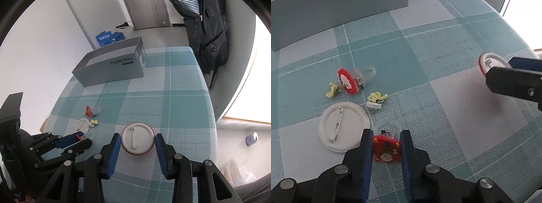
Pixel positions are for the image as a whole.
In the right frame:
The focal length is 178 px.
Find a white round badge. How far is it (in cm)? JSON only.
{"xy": [343, 126], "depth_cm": 13.3}
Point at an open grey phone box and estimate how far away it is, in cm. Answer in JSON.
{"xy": [334, 11], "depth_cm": 17.6}
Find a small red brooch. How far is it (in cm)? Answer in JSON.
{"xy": [386, 151], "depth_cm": 10.9}
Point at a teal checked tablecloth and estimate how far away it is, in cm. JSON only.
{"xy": [443, 58], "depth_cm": 16.4}
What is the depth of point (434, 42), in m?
0.17
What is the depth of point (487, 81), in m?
0.11
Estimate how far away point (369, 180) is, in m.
0.08
